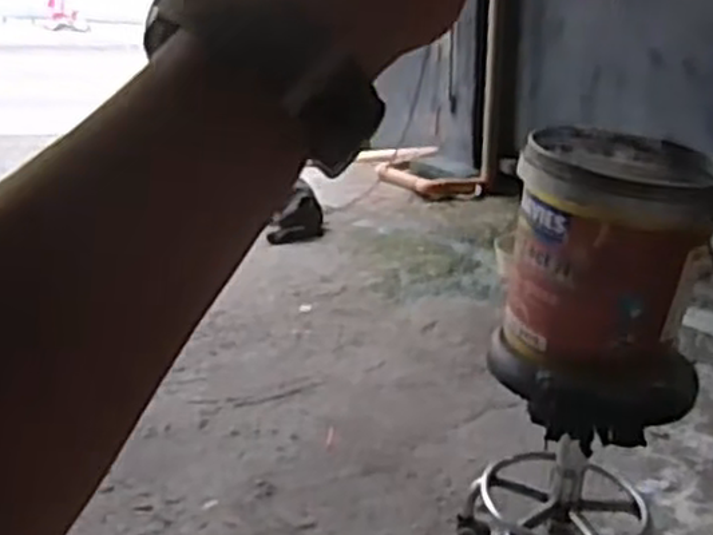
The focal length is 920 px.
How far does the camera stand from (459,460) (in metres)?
2.04

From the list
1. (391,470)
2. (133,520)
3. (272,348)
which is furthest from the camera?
(272,348)

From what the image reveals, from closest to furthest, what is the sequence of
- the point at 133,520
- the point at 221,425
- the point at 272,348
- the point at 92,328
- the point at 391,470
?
the point at 92,328 → the point at 133,520 → the point at 391,470 → the point at 221,425 → the point at 272,348

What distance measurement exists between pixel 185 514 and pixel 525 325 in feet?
2.69

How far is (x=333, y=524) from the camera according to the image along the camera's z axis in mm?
1759

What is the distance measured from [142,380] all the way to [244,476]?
67.77 inches

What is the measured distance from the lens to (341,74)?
0.25 meters

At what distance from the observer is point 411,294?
2964 mm

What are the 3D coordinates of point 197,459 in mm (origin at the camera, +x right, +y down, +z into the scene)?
(-354, 427, 2035)

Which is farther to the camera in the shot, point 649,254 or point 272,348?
point 272,348

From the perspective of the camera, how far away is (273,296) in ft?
9.61

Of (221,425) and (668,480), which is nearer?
(668,480)

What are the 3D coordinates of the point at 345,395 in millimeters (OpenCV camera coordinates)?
(-27, 316, 2269)

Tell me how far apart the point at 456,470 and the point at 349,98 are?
1.82 m

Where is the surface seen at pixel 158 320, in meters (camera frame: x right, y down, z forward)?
(-0.057, 0.015, 0.266)

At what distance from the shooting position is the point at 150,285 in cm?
26.3

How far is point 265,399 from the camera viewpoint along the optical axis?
2269 mm

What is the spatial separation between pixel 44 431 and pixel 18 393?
1.4 centimetres

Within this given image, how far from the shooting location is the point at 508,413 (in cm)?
221.5

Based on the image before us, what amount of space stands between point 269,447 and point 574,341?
91.2 cm

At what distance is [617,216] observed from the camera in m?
1.25

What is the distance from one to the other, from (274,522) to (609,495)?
2.111 ft
